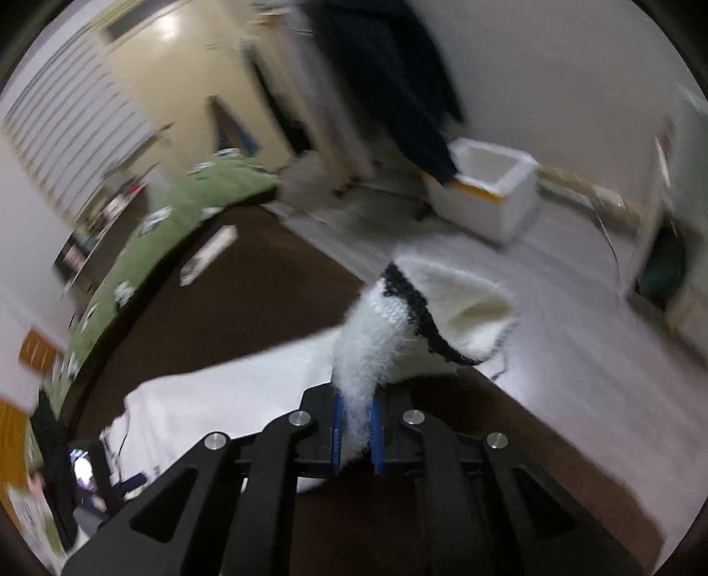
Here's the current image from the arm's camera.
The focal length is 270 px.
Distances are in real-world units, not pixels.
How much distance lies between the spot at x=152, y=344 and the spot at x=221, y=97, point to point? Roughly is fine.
Around 1914 millimeters

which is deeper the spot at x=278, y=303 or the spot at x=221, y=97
The spot at x=221, y=97

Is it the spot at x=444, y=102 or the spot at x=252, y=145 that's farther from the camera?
The spot at x=252, y=145

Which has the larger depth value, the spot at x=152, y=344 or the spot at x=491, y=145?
The spot at x=491, y=145

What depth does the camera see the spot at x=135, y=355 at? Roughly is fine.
Around 452 millimeters

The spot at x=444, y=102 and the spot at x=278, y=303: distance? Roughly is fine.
Around 839 millimeters

